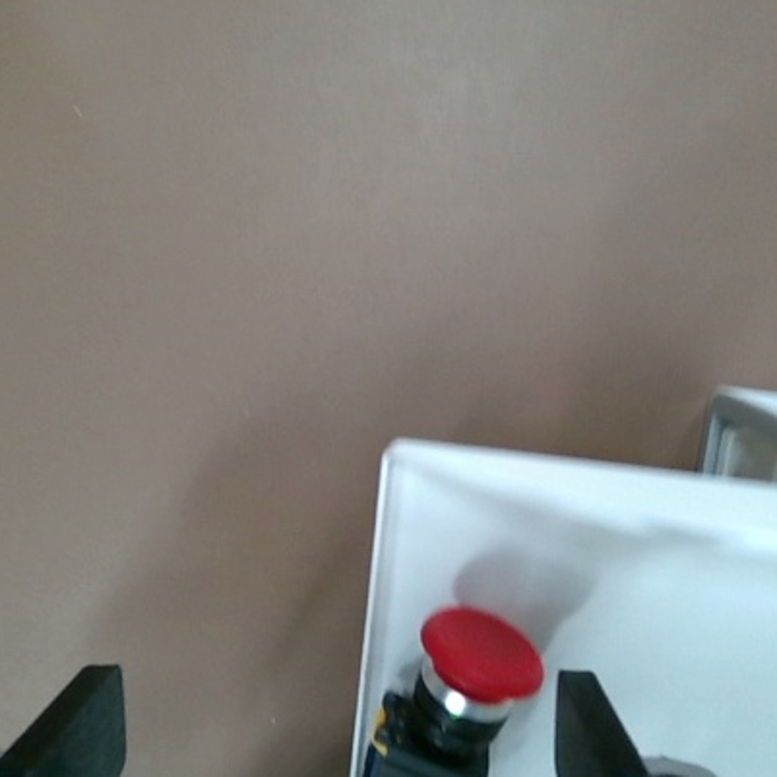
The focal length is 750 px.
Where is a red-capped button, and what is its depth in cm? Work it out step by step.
Position in the image: (483, 657)
Opposite edges: (424, 624), (537, 688)
Apparent size = √((537 − 424)² + (688 − 624)²) = 130 px
Real size ≈ 3.6 cm
Depth = focal length × real size / apparent size = 750 × 3.6 / 130 = 20.8 cm
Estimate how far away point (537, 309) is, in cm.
36.3
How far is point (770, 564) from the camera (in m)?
0.202
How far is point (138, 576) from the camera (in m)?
0.411
